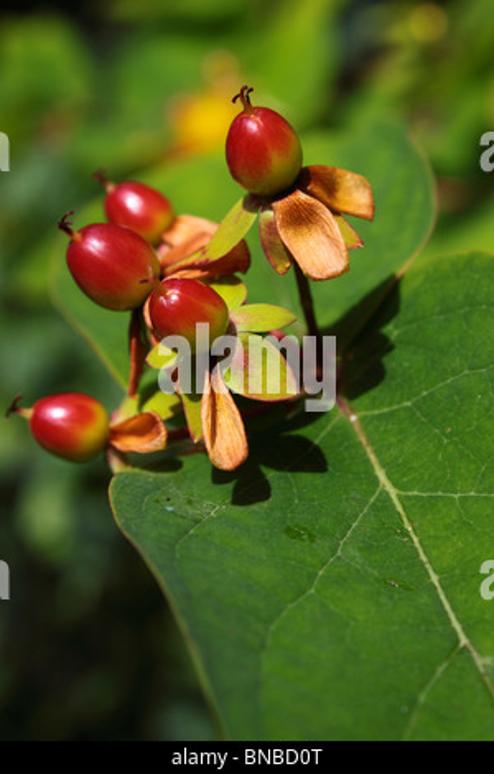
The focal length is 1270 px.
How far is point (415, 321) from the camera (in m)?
0.152
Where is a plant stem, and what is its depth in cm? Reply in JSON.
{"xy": [135, 353], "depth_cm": 14.6}
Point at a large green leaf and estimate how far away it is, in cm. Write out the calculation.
Position in the image: (264, 282)
Edges: (56, 302), (428, 190)
Apparent span = sqrt((428 - 56)**2 + (302 - 190)**2) = 388 px
Actual span ~ 5.5 cm
Depth = focal length * actual span / apparent span = 1270 * 5.5 / 388 = 18.0 cm
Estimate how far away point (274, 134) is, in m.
0.132
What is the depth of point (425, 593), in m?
0.127
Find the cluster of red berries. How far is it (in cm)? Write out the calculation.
Position in the image: (186, 270)
Edges: (55, 452), (298, 142)
Apparent span = sqrt((298 - 55)**2 + (452 - 142)**2) = 394 px
Actual span ~ 4.3 cm
Depth = focal length * actual span / apparent span = 1270 * 4.3 / 394 = 13.9 cm
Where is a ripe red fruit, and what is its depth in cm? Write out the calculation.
Position in the image: (262, 149)
Edges: (242, 86), (275, 193)
Apparent span = sqrt((275 - 242)**2 + (193 - 86)**2) = 112 px
Actual span ~ 1.2 cm
Depth = focal length * actual span / apparent span = 1270 * 1.2 / 112 = 13.6 cm
